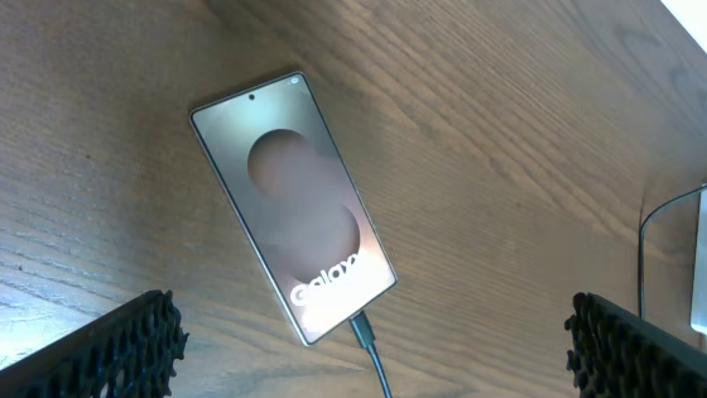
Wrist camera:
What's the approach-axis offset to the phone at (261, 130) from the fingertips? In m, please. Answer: About 0.168 metres.
